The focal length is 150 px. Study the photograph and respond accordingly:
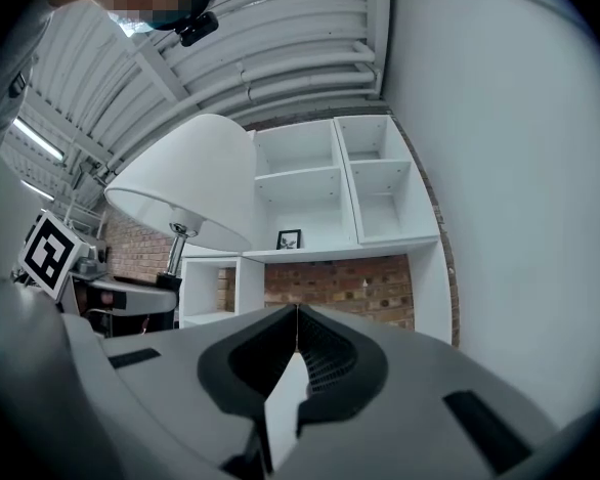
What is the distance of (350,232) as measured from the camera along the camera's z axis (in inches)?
19.75

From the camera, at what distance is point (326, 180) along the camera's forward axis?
24.70 inches

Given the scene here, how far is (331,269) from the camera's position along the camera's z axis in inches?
29.71

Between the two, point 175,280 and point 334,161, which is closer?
point 175,280

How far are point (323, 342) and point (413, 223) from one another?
66.2 cm

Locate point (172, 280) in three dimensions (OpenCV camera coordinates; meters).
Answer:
(-0.168, 0.056, 0.168)

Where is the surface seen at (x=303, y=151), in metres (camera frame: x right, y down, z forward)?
(0.021, -0.518, 0.831)

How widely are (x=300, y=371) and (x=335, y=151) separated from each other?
101.3 cm

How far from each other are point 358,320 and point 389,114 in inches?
62.71

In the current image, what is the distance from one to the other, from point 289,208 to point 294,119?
922 millimetres

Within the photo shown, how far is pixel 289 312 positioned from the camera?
0.10 meters

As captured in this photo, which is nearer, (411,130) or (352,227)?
(352,227)

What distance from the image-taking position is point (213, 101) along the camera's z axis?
3.275ft

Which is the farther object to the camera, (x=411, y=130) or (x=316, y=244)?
(x=411, y=130)

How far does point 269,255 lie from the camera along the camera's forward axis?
1.729 feet

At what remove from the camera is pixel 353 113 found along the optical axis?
3.375ft

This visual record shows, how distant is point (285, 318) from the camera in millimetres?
95

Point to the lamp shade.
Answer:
[191,182]
